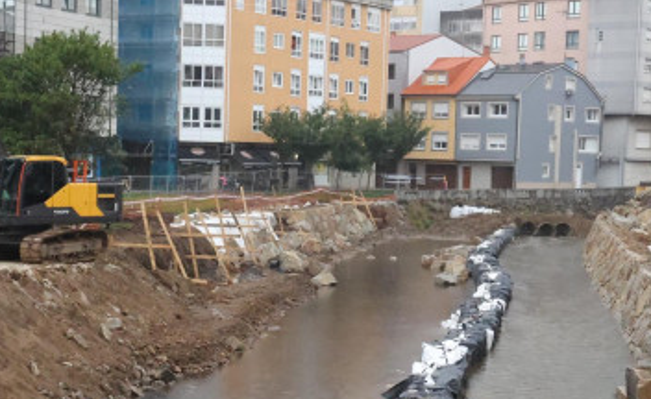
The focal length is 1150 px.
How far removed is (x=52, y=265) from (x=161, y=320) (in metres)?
2.85

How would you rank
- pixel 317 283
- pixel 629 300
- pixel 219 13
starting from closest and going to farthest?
pixel 629 300
pixel 317 283
pixel 219 13

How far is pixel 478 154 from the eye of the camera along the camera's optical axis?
80.3 metres

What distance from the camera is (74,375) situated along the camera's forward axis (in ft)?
64.4

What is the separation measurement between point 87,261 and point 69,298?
4194mm

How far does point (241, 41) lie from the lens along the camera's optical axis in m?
65.7

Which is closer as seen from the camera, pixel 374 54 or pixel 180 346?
pixel 180 346

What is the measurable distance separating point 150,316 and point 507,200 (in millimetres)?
50687

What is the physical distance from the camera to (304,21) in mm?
70518

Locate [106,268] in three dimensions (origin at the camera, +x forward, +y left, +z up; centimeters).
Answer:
(2668, 514, -162)

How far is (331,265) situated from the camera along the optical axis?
150ft

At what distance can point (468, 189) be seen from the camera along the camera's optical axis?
253 feet

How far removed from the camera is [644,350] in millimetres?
25266

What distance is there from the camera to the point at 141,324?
2478 cm

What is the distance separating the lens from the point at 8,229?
26.3 meters

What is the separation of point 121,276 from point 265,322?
445 centimetres

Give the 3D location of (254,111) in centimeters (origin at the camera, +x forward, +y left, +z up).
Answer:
(6680, 415, 508)

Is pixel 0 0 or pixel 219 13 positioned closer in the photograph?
pixel 0 0

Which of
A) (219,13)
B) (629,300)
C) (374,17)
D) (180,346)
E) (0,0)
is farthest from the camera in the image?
(374,17)

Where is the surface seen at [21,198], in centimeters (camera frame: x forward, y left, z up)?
(2584, 690, 2)

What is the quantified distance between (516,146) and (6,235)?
57395 millimetres

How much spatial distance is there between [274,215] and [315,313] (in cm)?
1625

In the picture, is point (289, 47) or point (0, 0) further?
point (289, 47)
